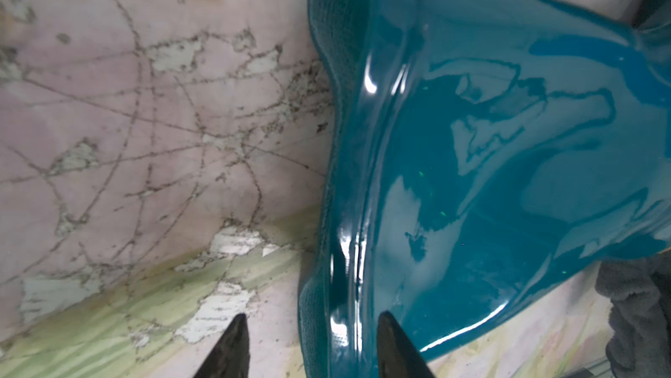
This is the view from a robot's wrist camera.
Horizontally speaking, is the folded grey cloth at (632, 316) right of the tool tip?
Yes
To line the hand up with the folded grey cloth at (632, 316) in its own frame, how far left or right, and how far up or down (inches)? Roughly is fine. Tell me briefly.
Move the gripper 11 inches right and 6 inches down.
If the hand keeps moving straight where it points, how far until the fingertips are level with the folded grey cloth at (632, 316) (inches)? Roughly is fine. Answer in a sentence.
The forward offset of the folded grey cloth at (632, 316) from the gripper's fingertips along the approach axis is 4 inches.
